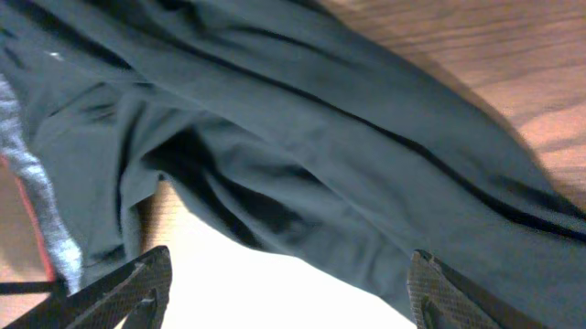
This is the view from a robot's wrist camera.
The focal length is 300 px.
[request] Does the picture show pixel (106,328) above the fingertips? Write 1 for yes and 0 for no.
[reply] 0.
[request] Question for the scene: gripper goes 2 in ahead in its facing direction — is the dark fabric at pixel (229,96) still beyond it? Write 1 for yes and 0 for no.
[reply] 1
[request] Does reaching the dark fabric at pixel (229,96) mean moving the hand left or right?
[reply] The answer is left.
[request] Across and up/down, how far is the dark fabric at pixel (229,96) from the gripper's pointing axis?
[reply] The gripper should go 1.8 in to the left and 1.0 in up.
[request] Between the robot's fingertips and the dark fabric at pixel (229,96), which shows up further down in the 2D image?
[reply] In the 2D image, the robot's fingertips appear further down.
